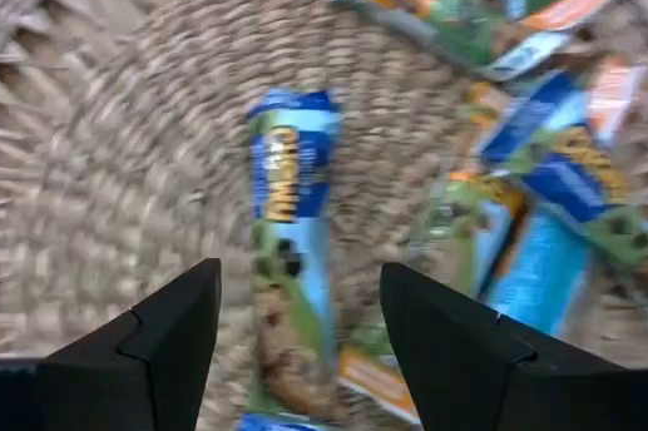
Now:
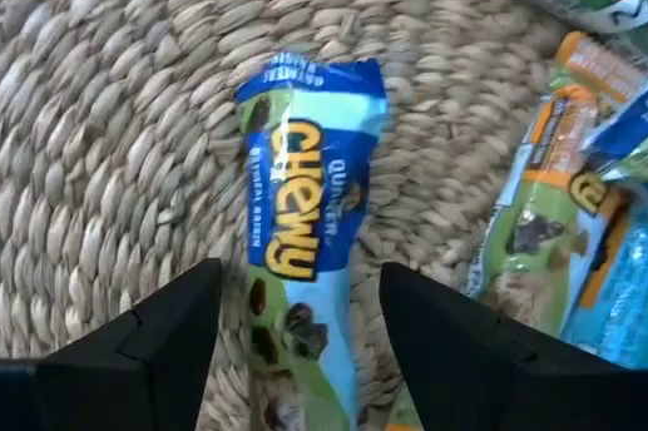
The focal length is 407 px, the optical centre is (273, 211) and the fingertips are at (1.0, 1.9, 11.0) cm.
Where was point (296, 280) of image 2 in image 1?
[284, 223]
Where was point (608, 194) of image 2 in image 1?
[508, 190]
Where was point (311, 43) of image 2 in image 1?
[297, 88]
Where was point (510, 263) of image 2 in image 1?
[432, 234]
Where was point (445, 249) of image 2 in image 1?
[395, 232]
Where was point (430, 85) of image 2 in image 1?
[381, 117]
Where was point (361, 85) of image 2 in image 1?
[323, 105]
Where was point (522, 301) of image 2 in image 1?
[441, 260]
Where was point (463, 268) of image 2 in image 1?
[407, 245]
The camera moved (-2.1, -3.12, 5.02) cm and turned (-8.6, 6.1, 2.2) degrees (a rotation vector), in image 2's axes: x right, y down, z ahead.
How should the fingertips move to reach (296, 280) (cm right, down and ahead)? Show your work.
Match in image 1: (284, 223)
Lens distortion: small
Corrected for the turn = (284, 223) rotated by (8.6, -6.1, -2.2) degrees = (240, 162)
Disparity in y = 162 - 280 = -118 px
Pixels from centre = 162 - 211 = -49 px
Depth = (focal length * move down - pixels from centre * move ahead) / disparity = (407 * (-3.12) - (-49) * 5.02) / (-118) = (-1269.84 - (-245.98)) / (-118) = -1023.86 / (-118) = 8.7 cm
Right of the camera = (x - centre x) * depth / focal length = (296 - 273) * 8.7 / 407 = 0.5 cm
Down from the camera = (y - centre y) * depth / focal length = (280 - 211) * 8.7 / 407 = 1.5 cm
Offset = (right, down, depth) - fingertips = (0.5, 1.5, 8.7) - (1.0, 1.9, 11.0) = (-0.5, -0.4, -2.3) cm
Between the fingers? maybe
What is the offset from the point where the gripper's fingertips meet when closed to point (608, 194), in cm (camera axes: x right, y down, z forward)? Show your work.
Match in image 1: (508, 190)
Lens distortion: small
Corrected for the turn = (508, 190) rotated by (8.6, -6.1, -2.2) degrees = (455, 123)
Disparity in x = 455 - 608 = -153 px
Pixels from centre = 455 - 273 = 182 px
Depth = (focal length * move right - pixels from centre * move ahead) / disparity = (407 * (-2.1) - 182 * 5.02) / (-153) = (-854.7 - 913.64) / (-153) = -1768.34 / (-153) = 11.6 cm
Right of the camera: about 9.7 cm
Down from the camera: about -0.5 cm
Offset = (right, down, depth) - fingertips = (9.7, -0.5, 11.6) - (1.0, 1.9, 11.0) = (8.7, -2.4, 0.6) cm
Between the fingers? no
